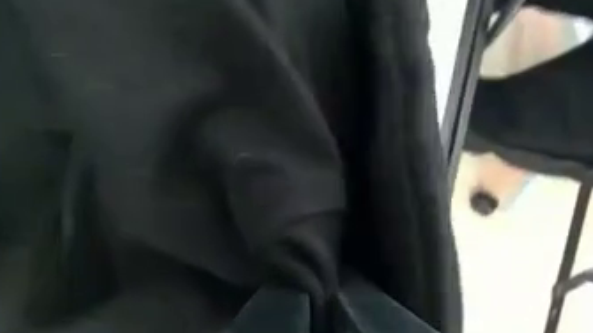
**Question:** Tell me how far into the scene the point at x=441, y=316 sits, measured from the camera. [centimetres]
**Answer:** 10.6 cm.

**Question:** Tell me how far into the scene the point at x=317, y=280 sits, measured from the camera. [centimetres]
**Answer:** 9.3 cm.

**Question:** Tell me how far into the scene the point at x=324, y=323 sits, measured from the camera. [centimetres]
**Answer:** 8.9 cm.

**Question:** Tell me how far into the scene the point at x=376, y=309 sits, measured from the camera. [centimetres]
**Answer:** 8.3 cm.

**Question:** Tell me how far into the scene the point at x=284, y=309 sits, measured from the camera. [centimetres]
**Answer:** 8.3 cm.

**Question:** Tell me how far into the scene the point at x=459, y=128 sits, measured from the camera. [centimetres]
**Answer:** 30.8 cm.

